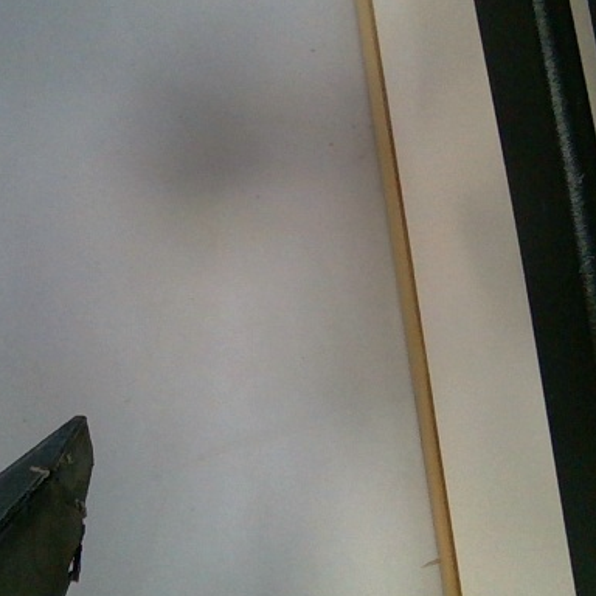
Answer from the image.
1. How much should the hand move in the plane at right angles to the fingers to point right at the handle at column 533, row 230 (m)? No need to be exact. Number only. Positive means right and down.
[+0.03, -0.03]
